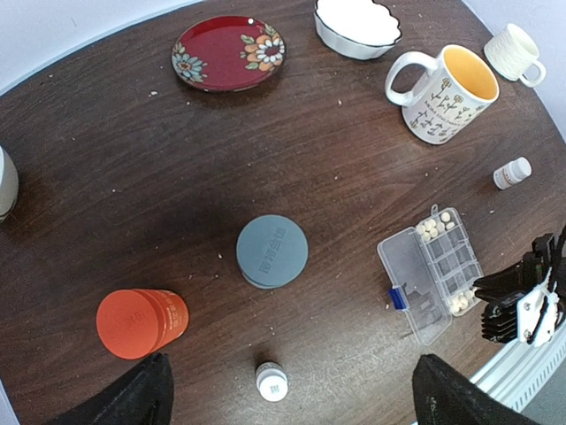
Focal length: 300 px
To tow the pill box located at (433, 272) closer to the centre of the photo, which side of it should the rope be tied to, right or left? left
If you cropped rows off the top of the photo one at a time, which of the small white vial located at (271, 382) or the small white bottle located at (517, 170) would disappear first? the small white bottle
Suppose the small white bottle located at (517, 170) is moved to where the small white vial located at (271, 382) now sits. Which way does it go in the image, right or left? left
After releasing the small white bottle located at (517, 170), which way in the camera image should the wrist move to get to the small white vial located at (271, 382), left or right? left
